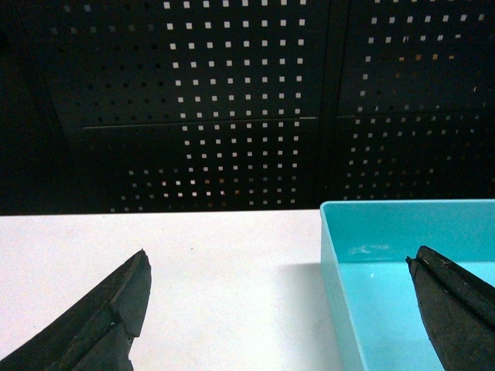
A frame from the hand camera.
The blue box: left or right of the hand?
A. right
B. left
A

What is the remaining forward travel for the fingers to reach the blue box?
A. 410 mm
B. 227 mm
B

